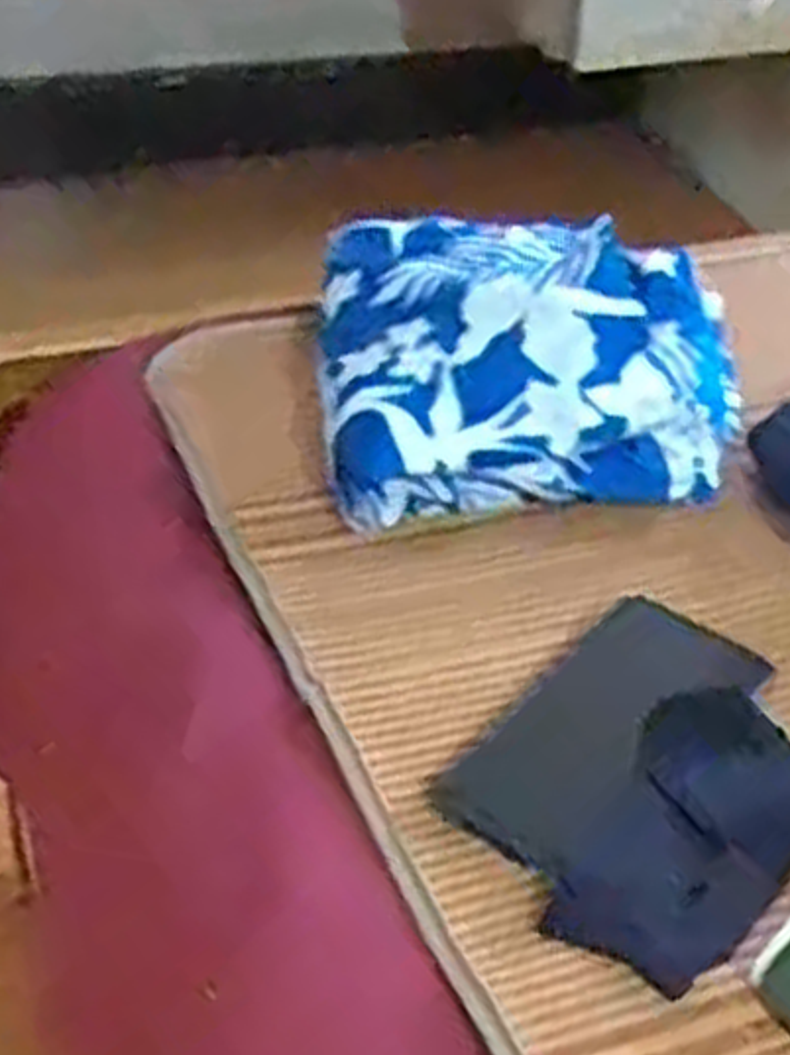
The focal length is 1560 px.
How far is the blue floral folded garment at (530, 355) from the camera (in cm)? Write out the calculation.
Edge pixels: (316, 375), (739, 375)
True size ≈ 22.2 cm
Apparent size = 739 − 316 = 423 px
Distance = focal length × true size / apparent size = 1560 × 22.2 / 423 = 81.9 cm
